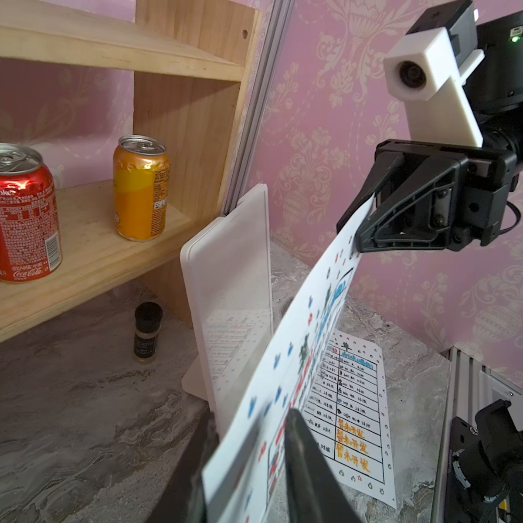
If the wrist camera were rolled a half turn about its viewing axis before the shot, which side of the orange can at <140, 158> would the red cola can at <7, 182> appear on, left or right? right
In which direction, rightward or leftward from the camera, would a sideways sweep of the red cola can at <7, 182> bring it into contact with the orange can at <140, 158>? rightward
